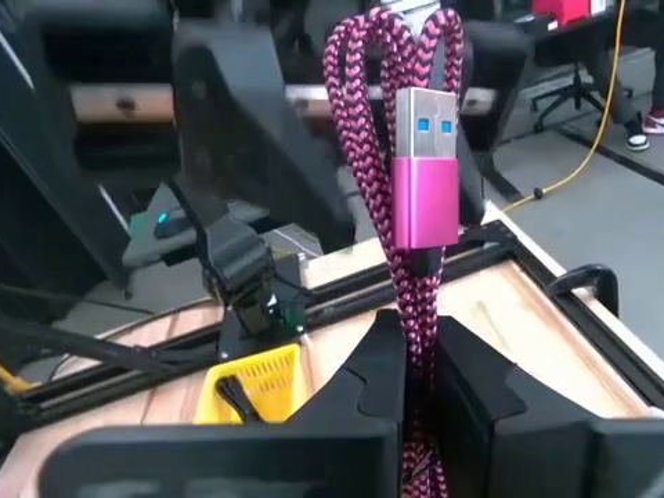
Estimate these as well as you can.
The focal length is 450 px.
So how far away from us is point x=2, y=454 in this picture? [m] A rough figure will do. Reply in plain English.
Point x=2, y=454 sits 0.64 meters from the camera.
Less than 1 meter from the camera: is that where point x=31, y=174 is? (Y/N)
N.
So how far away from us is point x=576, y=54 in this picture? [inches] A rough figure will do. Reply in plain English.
The range from the camera to point x=576, y=54 is 92 inches.
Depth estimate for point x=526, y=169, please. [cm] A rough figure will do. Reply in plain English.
The estimated depth of point x=526, y=169 from the camera is 258 centimeters.
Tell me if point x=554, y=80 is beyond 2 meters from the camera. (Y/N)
Y.
